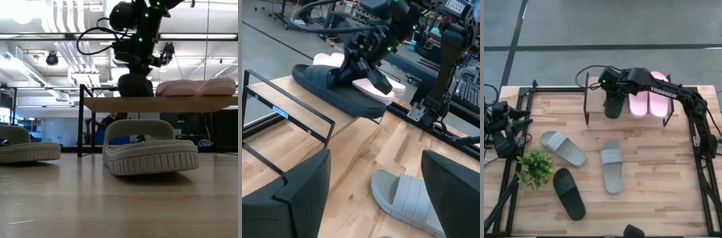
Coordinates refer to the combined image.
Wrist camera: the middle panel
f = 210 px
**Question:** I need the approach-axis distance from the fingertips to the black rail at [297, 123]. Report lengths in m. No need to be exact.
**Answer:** about 0.24 m

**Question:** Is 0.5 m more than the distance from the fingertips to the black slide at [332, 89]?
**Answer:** yes

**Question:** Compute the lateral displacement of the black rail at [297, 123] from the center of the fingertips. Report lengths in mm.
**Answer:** left by 111 mm

